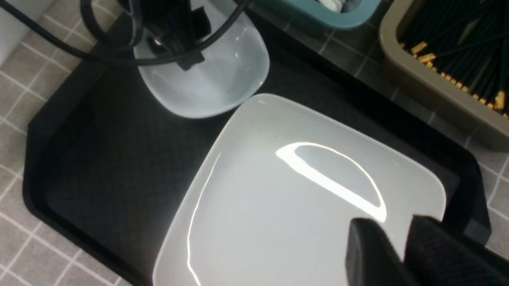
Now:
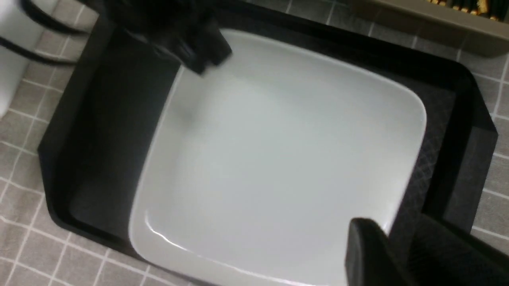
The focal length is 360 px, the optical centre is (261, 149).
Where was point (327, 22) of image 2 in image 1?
[356, 75]
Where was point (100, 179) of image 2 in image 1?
[86, 174]
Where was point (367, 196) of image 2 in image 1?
hidden
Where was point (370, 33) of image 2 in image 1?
[392, 98]
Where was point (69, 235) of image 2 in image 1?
[37, 226]
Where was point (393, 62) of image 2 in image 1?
[409, 131]
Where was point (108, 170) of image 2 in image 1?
[98, 167]
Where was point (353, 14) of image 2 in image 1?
[382, 75]
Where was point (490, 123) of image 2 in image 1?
[486, 216]
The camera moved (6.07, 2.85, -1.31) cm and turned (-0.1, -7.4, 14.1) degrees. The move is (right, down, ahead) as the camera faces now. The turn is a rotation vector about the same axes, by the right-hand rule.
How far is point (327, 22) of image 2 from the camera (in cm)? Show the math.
Same point in image 1: (356, 75)
Lens distortion: small
With the camera's turn undone = (356, 75) rotated by (0.1, 7.4, -14.1) degrees = (385, 44)
Disparity in x = 385 − 327 = 58 px
Pixels from centre = 385 − 261 = 124 px
Depth = (focal length × move right − pixels from centre × move ahead) / disparity = (360 × 6.07 − 124 × (-1.31)) / 58 = (2185.2 − (-162.44)) / 58 = 2347.64 / 58 = 40.5 cm
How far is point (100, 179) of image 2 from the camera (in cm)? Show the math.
Same point in image 1: (86, 174)
Lens distortion: small
With the camera's turn undone = (86, 174) rotated by (0.1, 7.4, -14.1) degrees = (150, 206)
Disparity in x = 150 − 100 = 50 px
Pixels from centre = 150 − 261 = -111 px
Depth = (focal length × move right − pixels from centre × move ahead) / disparity = (360 × 6.07 − (-111) × (-1.31)) / 50 = (2185.2 − 145.41) / 50 = 2039.79 / 50 = 40.8 cm
